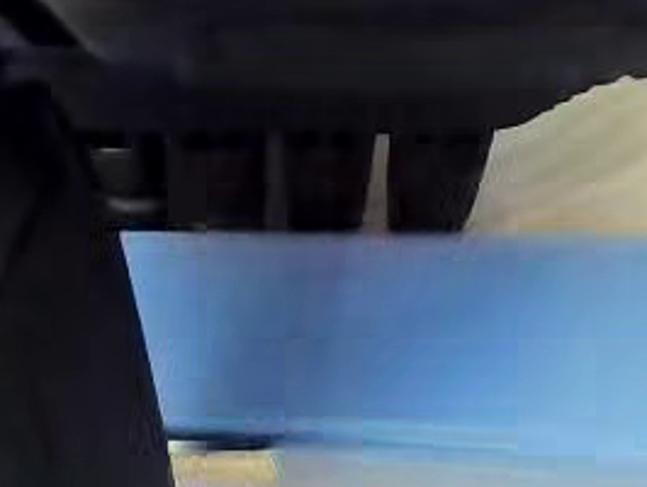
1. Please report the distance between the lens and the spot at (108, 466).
About 6.1cm from the camera.
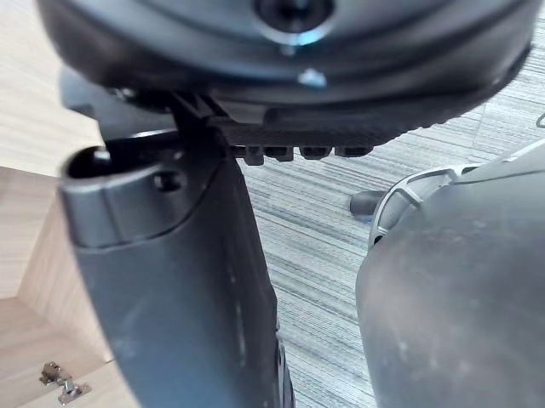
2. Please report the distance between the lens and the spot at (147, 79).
About 4.5cm from the camera.
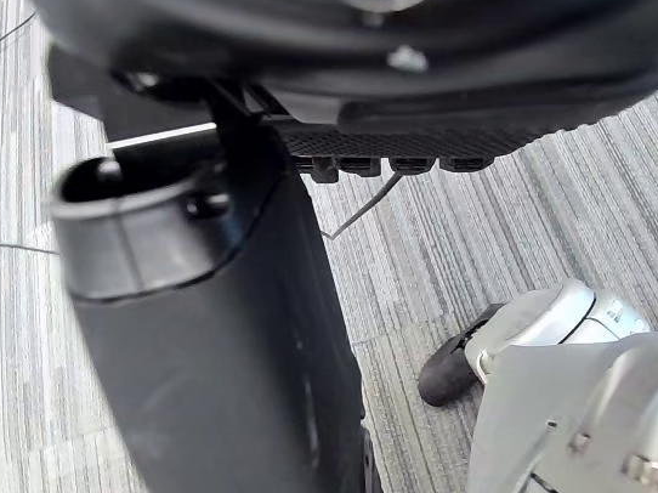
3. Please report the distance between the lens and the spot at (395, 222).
About 63.8cm from the camera.
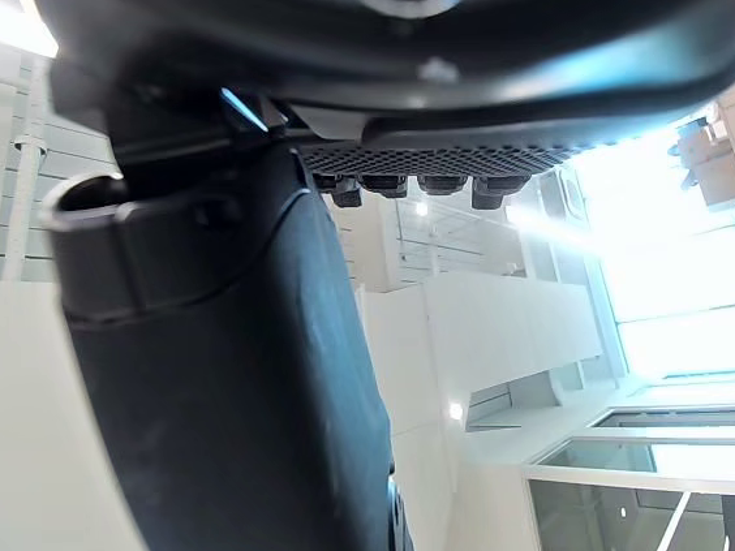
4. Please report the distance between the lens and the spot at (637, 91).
About 5.0cm from the camera.
